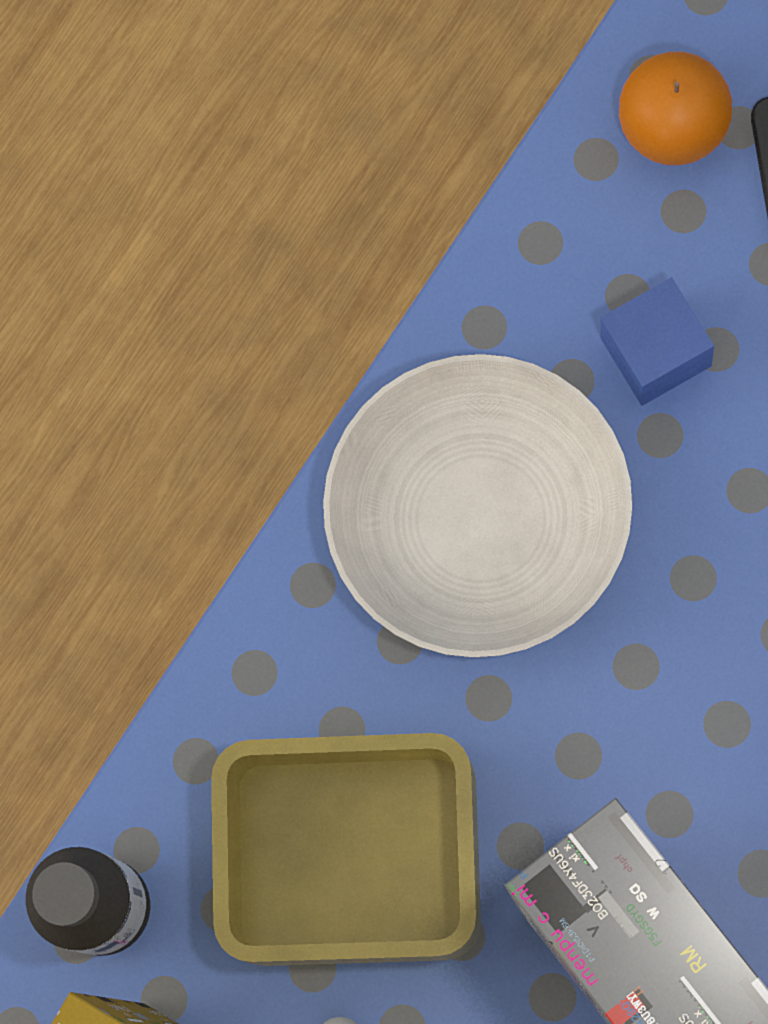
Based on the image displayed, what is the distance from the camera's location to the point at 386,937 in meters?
1.425

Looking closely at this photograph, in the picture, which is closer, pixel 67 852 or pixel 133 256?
pixel 67 852

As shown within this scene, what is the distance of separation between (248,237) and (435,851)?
1.091 metres

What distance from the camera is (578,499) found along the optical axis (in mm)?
1454

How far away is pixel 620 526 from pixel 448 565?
9.6 cm

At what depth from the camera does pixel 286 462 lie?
2389 mm

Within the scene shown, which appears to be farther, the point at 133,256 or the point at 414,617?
the point at 133,256

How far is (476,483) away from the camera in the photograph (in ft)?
4.811

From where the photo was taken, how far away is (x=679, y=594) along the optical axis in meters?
1.450

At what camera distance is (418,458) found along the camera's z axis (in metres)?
1.469

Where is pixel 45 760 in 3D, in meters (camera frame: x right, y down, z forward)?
(-0.285, 0.209, 2.355)

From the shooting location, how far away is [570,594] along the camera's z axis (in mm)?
1433

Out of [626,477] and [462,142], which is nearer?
[626,477]

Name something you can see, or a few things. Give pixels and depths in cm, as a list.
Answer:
- bin [345,850]: 143.5 cm
- bottle [87,902]: 133.9 cm

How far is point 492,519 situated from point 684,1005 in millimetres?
338

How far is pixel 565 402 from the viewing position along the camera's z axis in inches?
56.80

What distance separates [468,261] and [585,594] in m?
0.199

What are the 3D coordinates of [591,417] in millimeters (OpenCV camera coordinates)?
(106, -48, 1434)
